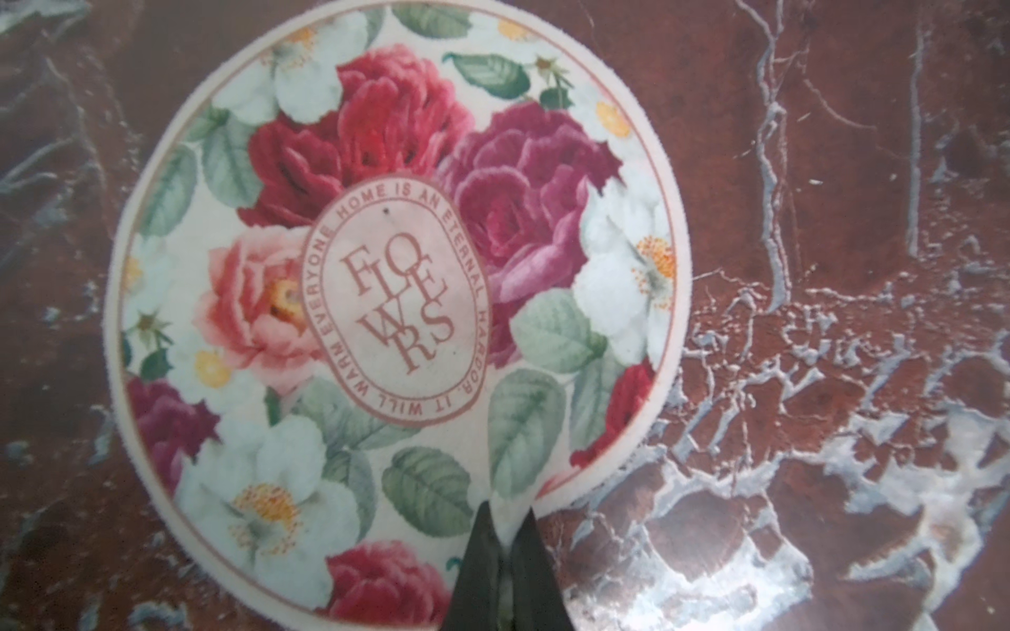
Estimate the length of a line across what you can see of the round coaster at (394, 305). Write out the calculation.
Real size ≈ 17.6 cm
Edge pixels: (152, 498), (627, 89)
Apparent size = √((627 − 152)² + (498 − 89)²) = 627 px
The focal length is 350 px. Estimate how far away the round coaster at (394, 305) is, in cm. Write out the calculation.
Depth = focal length × real size ÷ apparent size = 350 × 17.6 ÷ 627 = 9.8 cm
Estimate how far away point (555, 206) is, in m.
0.102
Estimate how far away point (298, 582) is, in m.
0.096
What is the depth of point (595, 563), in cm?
9.8
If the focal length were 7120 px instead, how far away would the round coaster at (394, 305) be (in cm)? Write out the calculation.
Depth = focal length × real size ÷ apparent size = 7120 × 17.6 ÷ 627 = 199.9 cm
